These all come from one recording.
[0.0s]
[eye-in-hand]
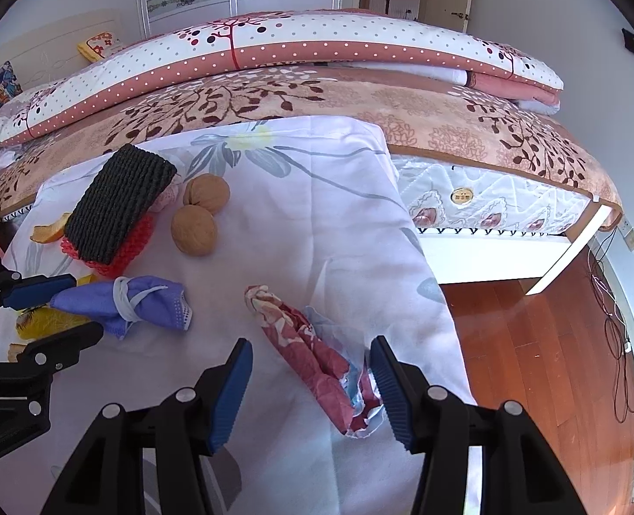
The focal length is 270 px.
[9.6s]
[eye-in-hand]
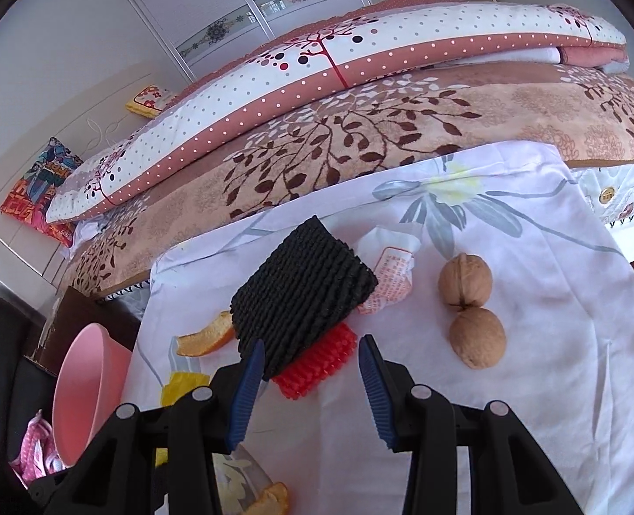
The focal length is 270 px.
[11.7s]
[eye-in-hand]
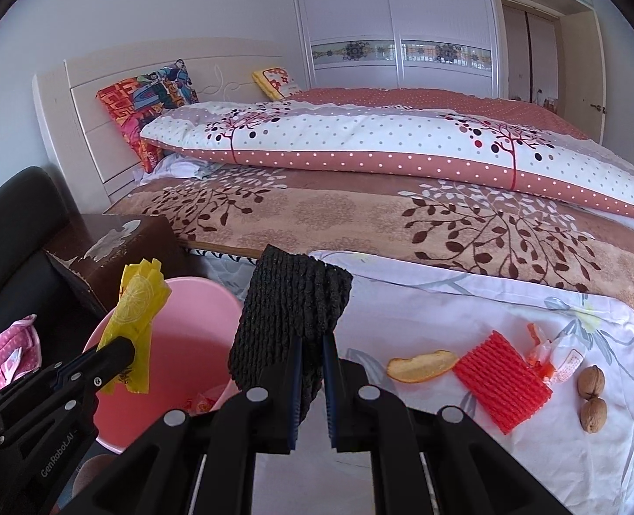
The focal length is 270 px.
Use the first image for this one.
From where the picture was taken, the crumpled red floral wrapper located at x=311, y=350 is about 11.1 cm away.
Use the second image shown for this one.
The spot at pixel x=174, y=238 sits 35.5 cm from the camera.
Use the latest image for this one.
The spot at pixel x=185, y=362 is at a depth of 34.9 cm.
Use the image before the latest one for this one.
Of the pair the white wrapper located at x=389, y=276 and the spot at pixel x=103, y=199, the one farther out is the spot at pixel x=103, y=199.
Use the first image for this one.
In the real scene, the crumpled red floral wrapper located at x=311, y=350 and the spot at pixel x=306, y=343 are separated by 0.3 cm, point to point.
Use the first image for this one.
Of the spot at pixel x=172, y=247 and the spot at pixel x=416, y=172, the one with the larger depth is the spot at pixel x=416, y=172.
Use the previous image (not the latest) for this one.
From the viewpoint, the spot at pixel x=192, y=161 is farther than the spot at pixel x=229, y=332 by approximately 28.8 cm.
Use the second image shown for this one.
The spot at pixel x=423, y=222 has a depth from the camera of 19.3 cm.
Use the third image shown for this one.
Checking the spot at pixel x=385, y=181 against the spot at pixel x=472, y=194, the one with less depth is the spot at pixel x=472, y=194.
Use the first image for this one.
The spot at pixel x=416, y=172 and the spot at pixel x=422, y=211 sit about 8.0 cm from each other.
